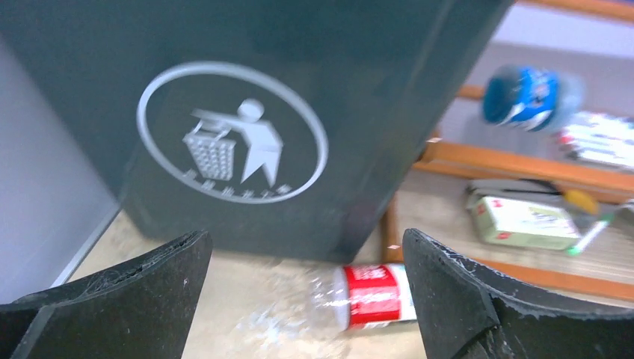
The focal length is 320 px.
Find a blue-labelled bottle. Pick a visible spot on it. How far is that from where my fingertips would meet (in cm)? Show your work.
Where the fingertips would meet: pixel (305, 235), depth ≈ 14.8 cm
Blue-labelled bottle: pixel (534, 96), depth ≈ 31.6 cm
Ahead = object depth - fingertip depth = 31.6 - 14.8 = 16.8 cm
Right of the fingertips ≈ 21.8 cm
Down from the fingertips ≈ -10.9 cm
Distance = √(ahead² + right² + down²) = √(16.8² + 21.8² + (-10.9)²) = 29.6 cm
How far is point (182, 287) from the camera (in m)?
0.118
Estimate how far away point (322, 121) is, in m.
0.208
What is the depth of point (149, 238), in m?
0.372
